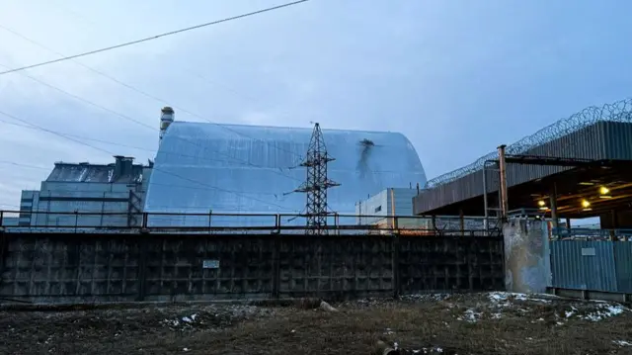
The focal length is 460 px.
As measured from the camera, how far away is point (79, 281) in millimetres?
17500

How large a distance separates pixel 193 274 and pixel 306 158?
38585 millimetres

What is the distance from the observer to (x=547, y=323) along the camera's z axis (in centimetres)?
1242

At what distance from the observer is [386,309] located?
617 inches

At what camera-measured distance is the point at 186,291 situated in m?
18.1

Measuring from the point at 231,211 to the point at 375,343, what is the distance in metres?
41.9

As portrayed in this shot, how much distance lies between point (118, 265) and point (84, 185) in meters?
53.8

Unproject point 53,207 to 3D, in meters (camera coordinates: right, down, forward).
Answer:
(-36.66, 4.14, 64.06)

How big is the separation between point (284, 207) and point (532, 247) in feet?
117

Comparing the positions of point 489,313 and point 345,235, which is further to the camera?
point 345,235

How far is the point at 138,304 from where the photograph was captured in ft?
55.3

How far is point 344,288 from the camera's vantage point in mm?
19219

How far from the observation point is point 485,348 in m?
9.27

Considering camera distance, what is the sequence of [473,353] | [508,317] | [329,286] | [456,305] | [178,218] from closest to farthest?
[473,353] → [508,317] → [456,305] → [329,286] → [178,218]

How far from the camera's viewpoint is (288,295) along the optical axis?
18.8m

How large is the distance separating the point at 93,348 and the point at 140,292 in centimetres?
792

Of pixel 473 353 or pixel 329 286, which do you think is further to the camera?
pixel 329 286

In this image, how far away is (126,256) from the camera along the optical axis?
17875 mm

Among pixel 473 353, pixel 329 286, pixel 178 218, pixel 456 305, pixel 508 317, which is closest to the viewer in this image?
pixel 473 353

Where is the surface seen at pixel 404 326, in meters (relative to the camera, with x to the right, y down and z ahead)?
(2.25, 3.80, 11.68)

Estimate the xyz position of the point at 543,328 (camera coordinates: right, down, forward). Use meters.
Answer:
(5.84, 3.87, 11.75)

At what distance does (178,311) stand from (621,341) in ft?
39.1

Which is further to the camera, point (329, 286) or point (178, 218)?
point (178, 218)
